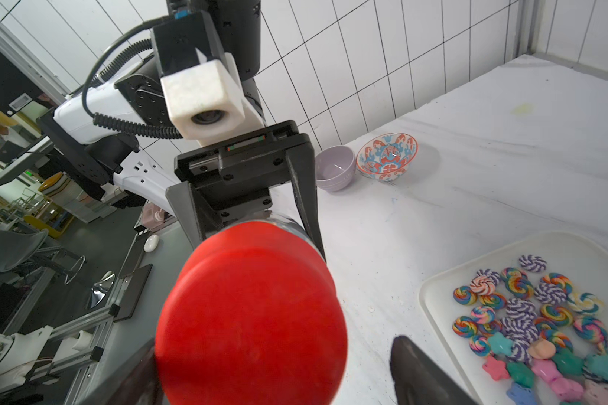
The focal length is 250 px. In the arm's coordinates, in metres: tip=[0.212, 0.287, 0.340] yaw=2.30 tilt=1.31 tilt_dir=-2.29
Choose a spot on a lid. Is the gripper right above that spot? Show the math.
Lid: pixel (252, 323)
Where the gripper would land: (280, 349)
Error right in the image ≈ 0.004 m
Error up in the image ≈ -0.002 m
Image right, in the arm's axes = (cos(yaw), sin(yaw)) = (cos(2.30), sin(2.30)) = (-0.666, 0.746)
Image up, in the arm's axes = (-sin(yaw), cos(yaw)) = (-0.746, -0.666)
Move = error right × image right + error up × image up = 0.004 × (-0.666, 0.746) + (-0.002) × (-0.746, -0.666) = (-0.001, 0.004) m
Target = tip + move = (0.212, 0.287) + (-0.001, 0.004) = (0.211, 0.291) m
Distance to move = √((-0.001)² + 0.004²) = 0.004 m
Lined up (within 0.02 m)? 0.004 < 0.02, so yes
